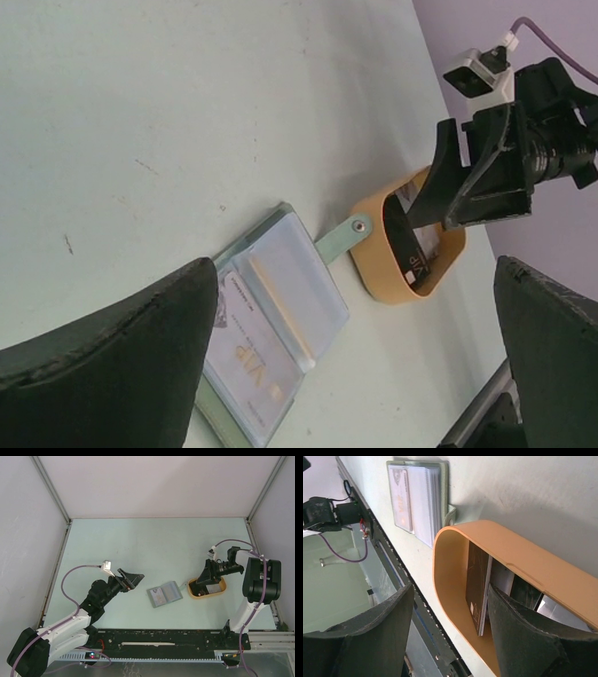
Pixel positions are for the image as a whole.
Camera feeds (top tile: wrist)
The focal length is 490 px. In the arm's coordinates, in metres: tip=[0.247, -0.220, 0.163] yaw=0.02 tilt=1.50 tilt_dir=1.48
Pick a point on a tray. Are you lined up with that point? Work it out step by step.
Tray: at (392, 271)
Where the gripper would land if it went straight down: (82, 354)
Error right in the picture ≈ 0.212 m
Error up in the picture ≈ 0.110 m
Picture right, in the arm's axes = (cos(yaw), sin(yaw)) = (cos(0.02), sin(0.02)) = (1.000, 0.020)
Picture up, in the arm's axes = (-sin(yaw), cos(yaw)) = (-0.020, 1.000)
Move = error right × picture right + error up × picture up = 0.212 × (1.000, 0.020) + 0.110 × (-0.020, 1.000) = (0.210, 0.114) m
Target = tip + move = (0.247, -0.220) + (0.210, 0.114) = (0.457, -0.106) m
Distance to move = √(0.210² + 0.114²) = 0.239 m
Lined up (within 0.02 m)? 0.239 ≥ 0.02, so no
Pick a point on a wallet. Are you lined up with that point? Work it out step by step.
Wallet: at (267, 338)
Where the gripper would land if it went straight down: (82, 354)
Error right in the picture ≈ 0.105 m
Error up in the picture ≈ 0.031 m
Picture right, in the arm's axes = (cos(yaw), sin(yaw)) = (cos(0.02), sin(0.02)) = (1.000, 0.020)
Picture up, in the arm's axes = (-sin(yaw), cos(yaw)) = (-0.020, 1.000)
Move = error right × picture right + error up × picture up = 0.105 × (1.000, 0.020) + 0.031 × (-0.020, 1.000) = (0.104, 0.033) m
Target = tip + move = (0.247, -0.220) + (0.104, 0.033) = (0.351, -0.187) m
Distance to move = √(0.104² + 0.033²) = 0.109 m
Lined up (within 0.02 m)? 0.109 ≥ 0.02, so no
